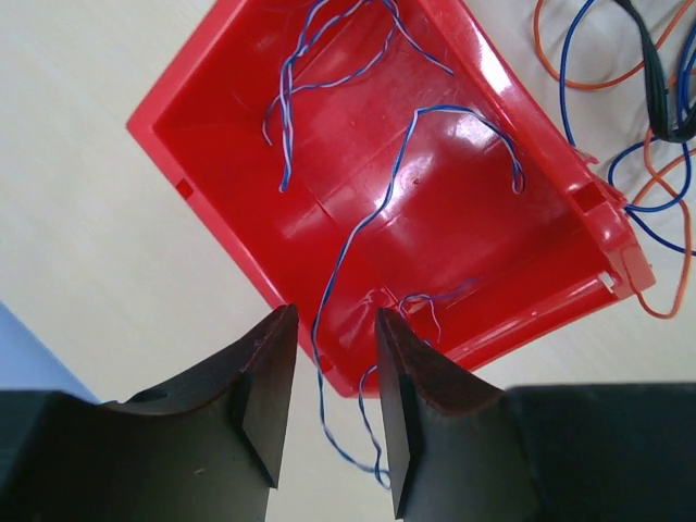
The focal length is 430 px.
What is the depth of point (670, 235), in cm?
18.5
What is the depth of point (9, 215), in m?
0.32
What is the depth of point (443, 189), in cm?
20.8
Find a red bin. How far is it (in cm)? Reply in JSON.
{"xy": [547, 255], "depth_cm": 19.6}
